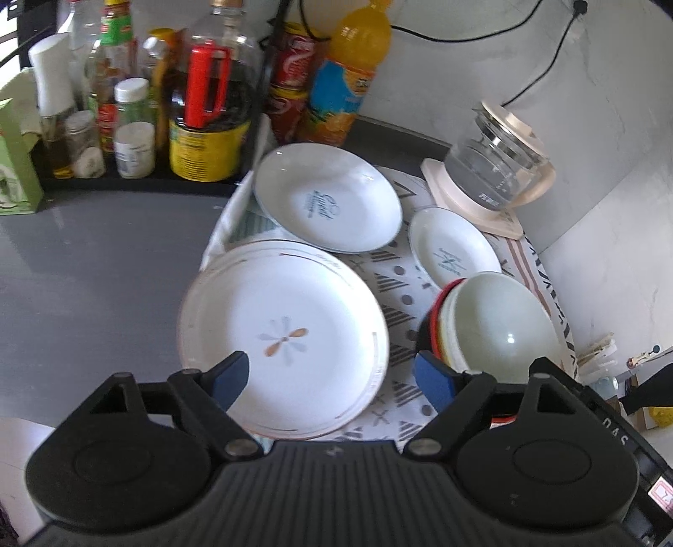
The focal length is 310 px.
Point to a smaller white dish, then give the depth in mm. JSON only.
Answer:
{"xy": [452, 248], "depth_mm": 486}

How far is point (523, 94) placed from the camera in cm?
49.2

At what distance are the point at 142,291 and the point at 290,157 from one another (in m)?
0.277

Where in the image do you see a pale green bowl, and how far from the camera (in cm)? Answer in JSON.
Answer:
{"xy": [501, 320], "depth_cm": 34.8}

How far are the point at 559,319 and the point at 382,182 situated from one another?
450mm

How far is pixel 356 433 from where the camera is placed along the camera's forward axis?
296 millimetres

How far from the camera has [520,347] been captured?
0.330 metres

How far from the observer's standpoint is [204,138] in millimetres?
311

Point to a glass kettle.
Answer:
(496,173)

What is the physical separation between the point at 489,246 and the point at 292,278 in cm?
34.4

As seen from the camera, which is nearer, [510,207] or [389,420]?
[389,420]

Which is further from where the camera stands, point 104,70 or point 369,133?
point 369,133

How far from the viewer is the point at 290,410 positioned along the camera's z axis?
0.922 feet

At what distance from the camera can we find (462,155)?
1.589 feet

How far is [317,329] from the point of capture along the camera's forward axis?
0.337 metres

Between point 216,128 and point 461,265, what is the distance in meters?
0.405

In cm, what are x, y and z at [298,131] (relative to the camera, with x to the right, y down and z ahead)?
(-5.9, -25.4, 48.6)

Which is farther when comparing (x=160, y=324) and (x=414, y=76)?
(x=414, y=76)

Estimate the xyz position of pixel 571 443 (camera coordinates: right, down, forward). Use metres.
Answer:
(0.056, 0.038, 0.050)

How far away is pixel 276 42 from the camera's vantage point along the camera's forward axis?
0.258 m
